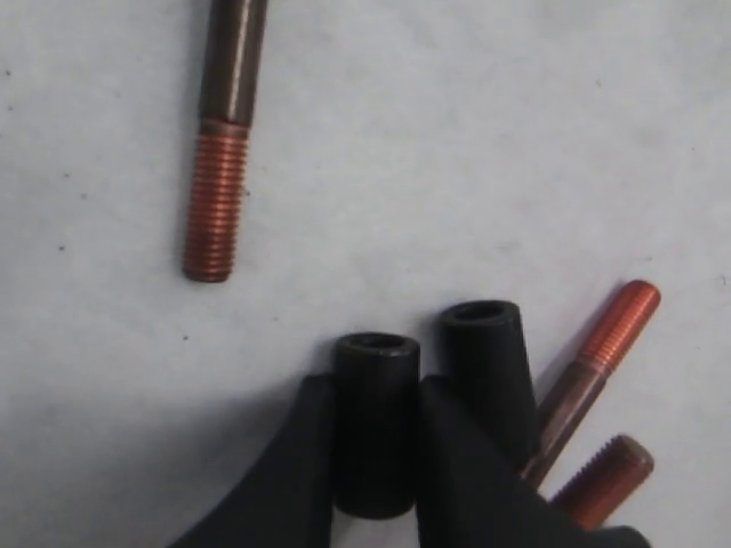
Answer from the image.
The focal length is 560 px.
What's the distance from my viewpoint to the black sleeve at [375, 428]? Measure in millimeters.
From the viewpoint of this photo, the black sleeve at [375, 428] is 105 millimeters away.

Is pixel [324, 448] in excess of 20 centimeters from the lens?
no

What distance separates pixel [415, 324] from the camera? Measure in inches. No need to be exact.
In camera coordinates, pixel [415, 324] has a depth of 5 inches.

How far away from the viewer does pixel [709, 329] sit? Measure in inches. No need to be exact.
The distance between the lens and pixel [709, 329] is 6 inches.

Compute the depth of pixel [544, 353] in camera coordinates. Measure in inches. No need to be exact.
Pixel [544, 353] lies at roughly 6 inches from the camera.

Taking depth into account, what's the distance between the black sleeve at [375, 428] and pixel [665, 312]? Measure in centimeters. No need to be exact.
The black sleeve at [375, 428] and pixel [665, 312] are 10 centimeters apart.

